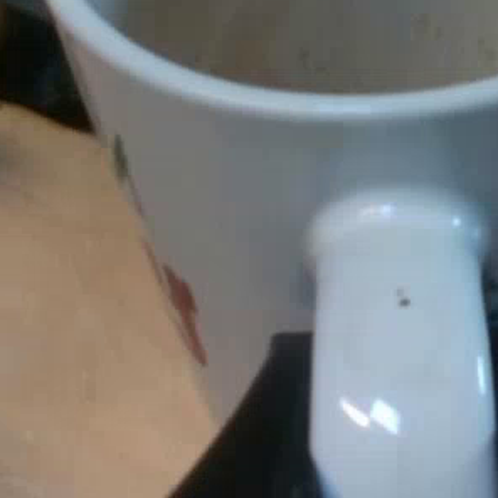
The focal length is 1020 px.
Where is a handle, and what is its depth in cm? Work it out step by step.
Location: (401, 399)
Edges: (313, 375), (489, 369)
Apparent span = √((489 - 313)² + (375 - 369)²) = 176 px
True span ≈ 1.6 cm
Depth = focal length × true span / apparent span = 1020 × 1.6 / 176 = 9.3 cm
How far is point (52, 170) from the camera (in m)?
0.351
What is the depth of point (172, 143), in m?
0.109
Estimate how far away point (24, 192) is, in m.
0.345
